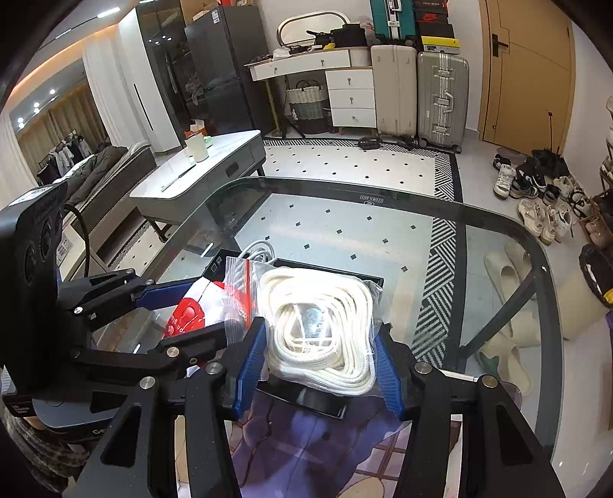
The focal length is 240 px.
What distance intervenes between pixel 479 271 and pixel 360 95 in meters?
1.381

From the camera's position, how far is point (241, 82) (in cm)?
143.2

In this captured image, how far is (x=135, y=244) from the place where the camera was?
1.219 meters

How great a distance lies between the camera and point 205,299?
0.451 feet

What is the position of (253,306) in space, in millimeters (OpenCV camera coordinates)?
(-38, 24, 131)

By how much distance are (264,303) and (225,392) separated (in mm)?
61

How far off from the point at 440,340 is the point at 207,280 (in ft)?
2.235

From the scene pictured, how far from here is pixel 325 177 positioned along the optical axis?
1.255 m

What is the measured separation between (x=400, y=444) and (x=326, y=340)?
154 mm

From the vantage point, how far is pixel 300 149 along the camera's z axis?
1595 millimetres

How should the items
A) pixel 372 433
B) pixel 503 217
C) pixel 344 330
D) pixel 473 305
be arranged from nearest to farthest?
pixel 344 330 < pixel 372 433 < pixel 503 217 < pixel 473 305

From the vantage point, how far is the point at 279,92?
5.807 feet

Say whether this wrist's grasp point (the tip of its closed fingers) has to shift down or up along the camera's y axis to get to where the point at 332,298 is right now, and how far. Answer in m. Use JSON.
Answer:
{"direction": "up", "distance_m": 0.020}

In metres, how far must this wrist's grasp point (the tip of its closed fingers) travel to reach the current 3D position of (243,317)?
0.045

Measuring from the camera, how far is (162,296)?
141mm

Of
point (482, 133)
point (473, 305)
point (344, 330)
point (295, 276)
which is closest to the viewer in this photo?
point (344, 330)

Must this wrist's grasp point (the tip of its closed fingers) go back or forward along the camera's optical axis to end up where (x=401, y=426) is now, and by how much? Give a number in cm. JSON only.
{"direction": "forward", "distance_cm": 4.1}

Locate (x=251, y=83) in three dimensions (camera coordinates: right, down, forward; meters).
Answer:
(-0.569, -1.544, 1.495)

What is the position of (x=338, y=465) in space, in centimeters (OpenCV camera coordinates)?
(1.9, 18.0, 15.4)

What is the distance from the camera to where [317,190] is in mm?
445

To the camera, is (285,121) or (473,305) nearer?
(473,305)

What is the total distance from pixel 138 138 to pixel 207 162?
2841mm

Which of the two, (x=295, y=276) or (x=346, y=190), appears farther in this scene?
(x=346, y=190)

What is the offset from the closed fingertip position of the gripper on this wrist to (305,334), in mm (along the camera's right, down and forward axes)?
(-8, -2, -15)

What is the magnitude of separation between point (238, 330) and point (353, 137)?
71.58 inches

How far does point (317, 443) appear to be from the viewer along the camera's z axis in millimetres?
171

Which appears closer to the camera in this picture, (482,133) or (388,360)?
(388,360)
